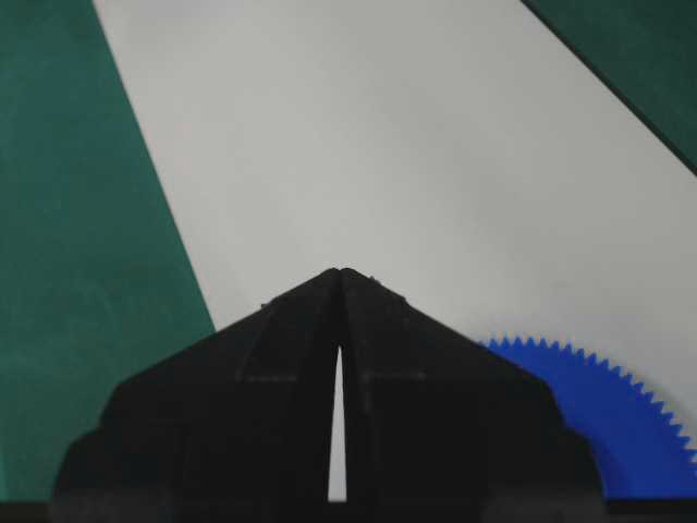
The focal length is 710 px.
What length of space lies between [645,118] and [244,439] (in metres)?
0.308

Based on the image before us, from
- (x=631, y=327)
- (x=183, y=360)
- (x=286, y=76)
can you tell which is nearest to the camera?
(x=183, y=360)

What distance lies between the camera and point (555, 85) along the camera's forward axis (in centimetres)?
34.3

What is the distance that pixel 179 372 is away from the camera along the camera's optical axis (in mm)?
95

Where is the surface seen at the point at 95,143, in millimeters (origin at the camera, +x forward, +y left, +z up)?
(392, 138, 71)

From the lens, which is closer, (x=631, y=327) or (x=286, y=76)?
(x=631, y=327)

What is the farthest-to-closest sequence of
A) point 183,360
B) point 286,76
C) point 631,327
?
point 286,76 → point 631,327 → point 183,360

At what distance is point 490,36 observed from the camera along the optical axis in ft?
1.200

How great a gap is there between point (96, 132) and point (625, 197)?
10.98 inches

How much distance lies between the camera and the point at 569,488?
0.232 feet

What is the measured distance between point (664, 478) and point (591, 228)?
0.352ft

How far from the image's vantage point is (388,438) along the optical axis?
0.078m

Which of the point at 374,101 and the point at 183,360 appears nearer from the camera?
the point at 183,360

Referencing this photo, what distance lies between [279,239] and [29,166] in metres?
0.156

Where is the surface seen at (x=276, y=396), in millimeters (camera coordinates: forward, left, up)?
(87, 8, -15)

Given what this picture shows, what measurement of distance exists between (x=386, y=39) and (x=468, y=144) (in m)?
0.085

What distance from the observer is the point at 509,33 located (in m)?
0.364

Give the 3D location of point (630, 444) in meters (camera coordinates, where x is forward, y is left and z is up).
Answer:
(0.255, -0.103, -0.062)

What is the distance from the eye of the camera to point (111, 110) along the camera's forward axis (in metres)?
0.401

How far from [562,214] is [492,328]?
0.202 feet

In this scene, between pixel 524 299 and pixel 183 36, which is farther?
pixel 183 36

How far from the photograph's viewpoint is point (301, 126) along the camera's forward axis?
0.369 meters

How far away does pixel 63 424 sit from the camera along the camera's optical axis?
1.029 feet
